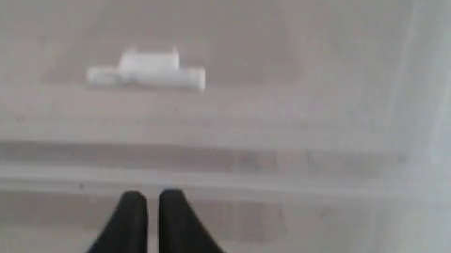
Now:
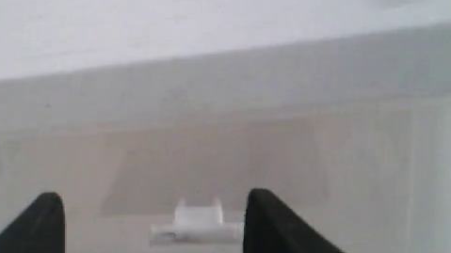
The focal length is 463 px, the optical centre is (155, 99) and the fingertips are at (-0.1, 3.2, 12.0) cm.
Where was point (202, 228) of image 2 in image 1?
[152, 72]
